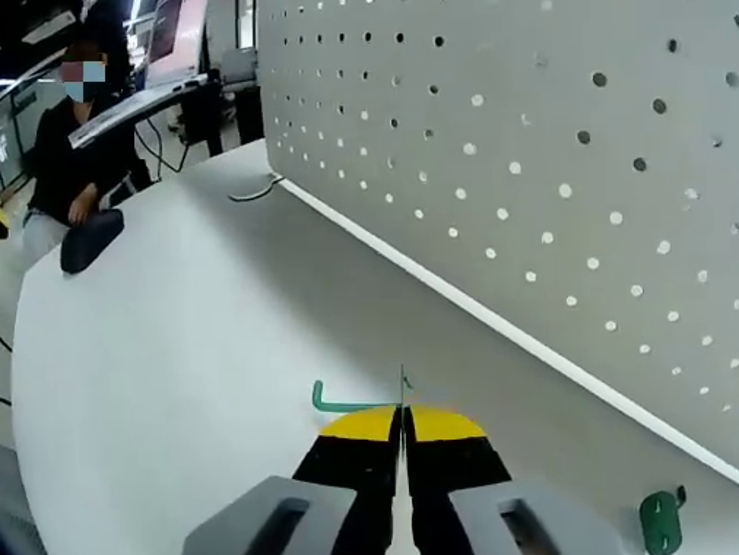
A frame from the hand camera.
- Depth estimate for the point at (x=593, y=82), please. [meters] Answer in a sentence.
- The distance between the lens and the point at (x=593, y=82) is 0.075 m.
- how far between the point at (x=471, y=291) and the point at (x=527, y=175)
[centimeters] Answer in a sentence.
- The actual distance between the point at (x=471, y=291) and the point at (x=527, y=175) is close to 8.6 cm.
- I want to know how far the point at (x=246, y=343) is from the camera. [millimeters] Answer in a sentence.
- Measured from the camera, the point at (x=246, y=343) is 177 mm away.
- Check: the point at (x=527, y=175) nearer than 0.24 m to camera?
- Yes
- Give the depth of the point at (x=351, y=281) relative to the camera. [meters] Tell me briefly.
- The point at (x=351, y=281) sits 0.215 m from the camera.
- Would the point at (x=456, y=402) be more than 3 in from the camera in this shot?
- Yes
